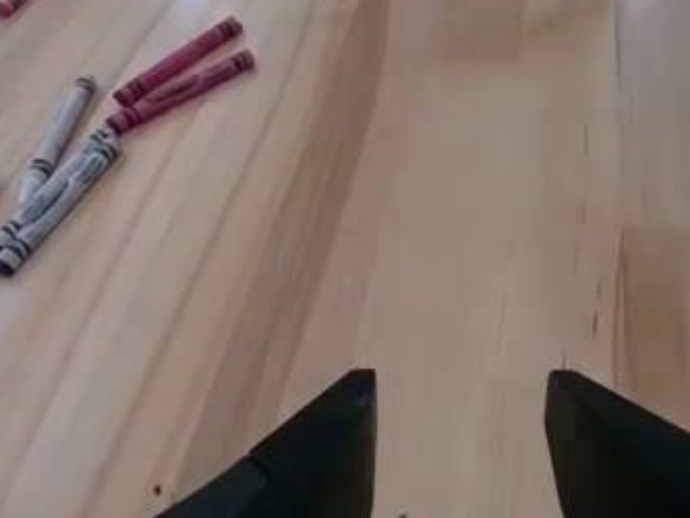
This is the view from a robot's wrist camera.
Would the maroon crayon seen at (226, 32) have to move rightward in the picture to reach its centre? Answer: Yes.
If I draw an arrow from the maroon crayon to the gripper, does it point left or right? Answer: Right.
